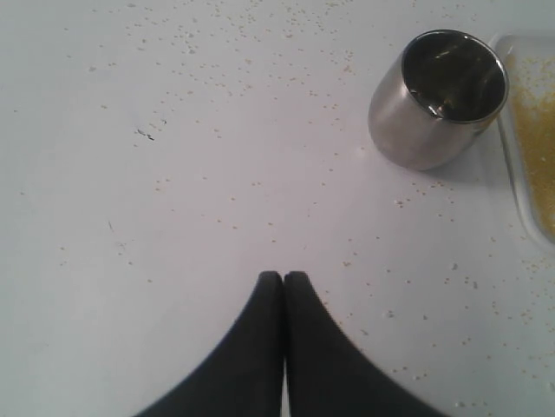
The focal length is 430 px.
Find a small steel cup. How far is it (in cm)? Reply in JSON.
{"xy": [444, 90], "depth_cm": 29.5}
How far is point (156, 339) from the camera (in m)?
0.252
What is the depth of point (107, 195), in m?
0.282
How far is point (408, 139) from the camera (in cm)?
26.8
